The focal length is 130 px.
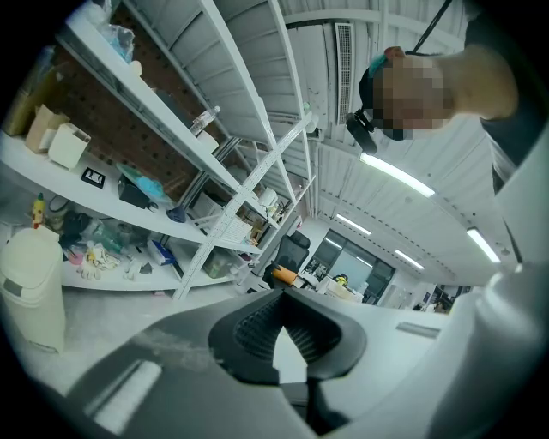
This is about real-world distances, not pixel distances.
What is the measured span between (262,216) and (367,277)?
16.870 feet

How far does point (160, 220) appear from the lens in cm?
52.3

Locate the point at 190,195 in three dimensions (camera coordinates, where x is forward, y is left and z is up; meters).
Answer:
(1.067, 0.817, 0.255)

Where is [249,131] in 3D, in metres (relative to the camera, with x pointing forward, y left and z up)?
(0.849, 0.219, 0.693)

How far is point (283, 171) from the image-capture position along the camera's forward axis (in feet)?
3.705

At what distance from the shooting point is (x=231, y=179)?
0.724 metres

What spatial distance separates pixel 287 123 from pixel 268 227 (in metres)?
1.493

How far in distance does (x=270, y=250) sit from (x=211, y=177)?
161.1 centimetres

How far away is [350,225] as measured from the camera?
14.910 ft

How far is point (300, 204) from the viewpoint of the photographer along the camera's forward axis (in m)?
4.137

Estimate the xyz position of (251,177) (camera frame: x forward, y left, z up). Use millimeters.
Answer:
(856, 182, 312)

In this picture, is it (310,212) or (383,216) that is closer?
(383,216)

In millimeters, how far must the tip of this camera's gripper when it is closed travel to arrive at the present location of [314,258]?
5277

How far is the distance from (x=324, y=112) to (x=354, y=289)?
213.37 inches

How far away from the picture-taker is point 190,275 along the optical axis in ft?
2.602

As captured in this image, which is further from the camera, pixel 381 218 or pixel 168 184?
pixel 381 218

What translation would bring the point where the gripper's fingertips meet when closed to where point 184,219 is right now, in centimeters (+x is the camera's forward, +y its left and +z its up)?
(58.7, 58.8, 7.3)

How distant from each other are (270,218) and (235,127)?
37.24 inches

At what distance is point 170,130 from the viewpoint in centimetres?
34.7

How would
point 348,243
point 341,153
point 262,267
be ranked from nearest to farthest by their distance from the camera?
1. point 341,153
2. point 262,267
3. point 348,243

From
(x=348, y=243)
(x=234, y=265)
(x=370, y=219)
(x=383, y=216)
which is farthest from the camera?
(x=348, y=243)

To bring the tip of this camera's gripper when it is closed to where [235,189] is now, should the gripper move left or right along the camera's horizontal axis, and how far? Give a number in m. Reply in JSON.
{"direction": "left", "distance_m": 0.282}

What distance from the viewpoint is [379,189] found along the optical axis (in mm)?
2190

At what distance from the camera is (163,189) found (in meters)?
0.886

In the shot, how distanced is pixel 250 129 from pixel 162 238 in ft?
4.017

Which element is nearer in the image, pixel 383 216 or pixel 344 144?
pixel 344 144

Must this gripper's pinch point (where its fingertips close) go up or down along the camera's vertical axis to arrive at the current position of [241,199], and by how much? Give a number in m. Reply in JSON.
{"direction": "up", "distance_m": 0.221}
